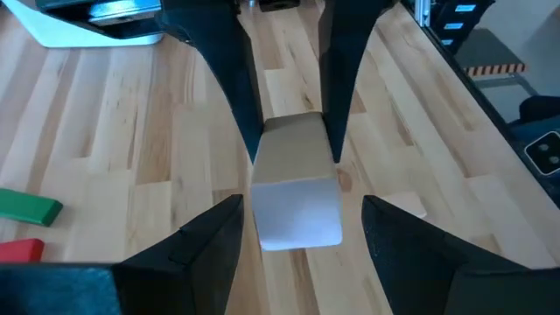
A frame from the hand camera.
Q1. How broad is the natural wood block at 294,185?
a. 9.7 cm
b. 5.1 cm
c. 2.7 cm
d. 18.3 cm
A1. c

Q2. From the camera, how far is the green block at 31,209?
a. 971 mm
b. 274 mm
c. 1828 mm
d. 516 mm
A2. b

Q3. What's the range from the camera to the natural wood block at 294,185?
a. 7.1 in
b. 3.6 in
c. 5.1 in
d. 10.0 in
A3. b

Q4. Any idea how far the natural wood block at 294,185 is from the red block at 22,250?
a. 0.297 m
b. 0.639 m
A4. a

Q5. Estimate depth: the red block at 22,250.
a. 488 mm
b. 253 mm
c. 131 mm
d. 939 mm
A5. b

